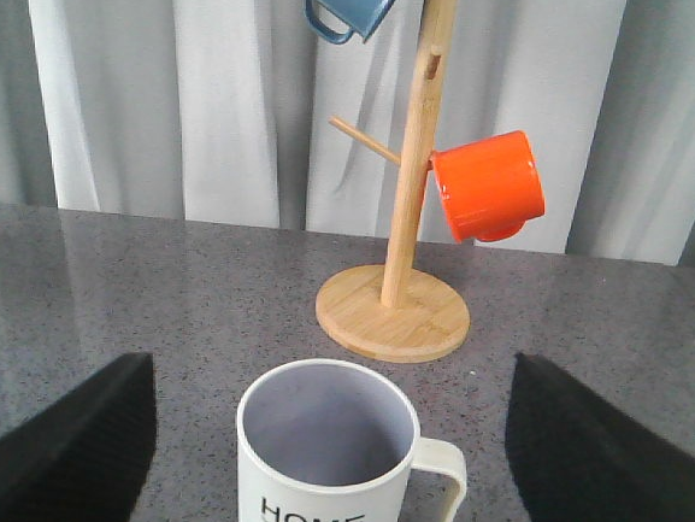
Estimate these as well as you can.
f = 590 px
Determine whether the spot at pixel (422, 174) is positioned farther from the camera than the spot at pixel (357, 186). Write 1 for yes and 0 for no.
0

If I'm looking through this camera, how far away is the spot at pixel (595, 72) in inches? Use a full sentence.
The depth of the spot at pixel (595, 72) is 21.0 inches.

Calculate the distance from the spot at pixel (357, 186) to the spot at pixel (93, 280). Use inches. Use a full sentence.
Measured in 3D, the distance from the spot at pixel (357, 186) to the spot at pixel (93, 280) is 10.6 inches.

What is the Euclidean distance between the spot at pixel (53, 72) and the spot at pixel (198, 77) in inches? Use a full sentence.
The spot at pixel (53, 72) and the spot at pixel (198, 77) sit about 5.5 inches from each other.

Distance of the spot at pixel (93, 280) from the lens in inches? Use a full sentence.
The camera is separated from the spot at pixel (93, 280) by 20.6 inches.

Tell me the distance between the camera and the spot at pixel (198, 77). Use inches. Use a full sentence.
The scene depth at the spot at pixel (198, 77) is 22.5 inches.

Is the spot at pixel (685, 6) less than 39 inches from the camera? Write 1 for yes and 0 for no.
1

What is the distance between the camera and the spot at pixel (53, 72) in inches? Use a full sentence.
From the lens, the spot at pixel (53, 72) is about 22.4 inches away.

